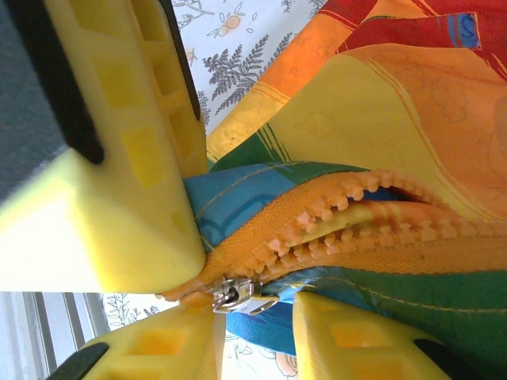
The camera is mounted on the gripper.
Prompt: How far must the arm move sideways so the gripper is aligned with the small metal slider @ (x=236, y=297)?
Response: 6 millimeters to the left

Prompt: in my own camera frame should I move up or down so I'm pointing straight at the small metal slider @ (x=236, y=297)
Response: Up

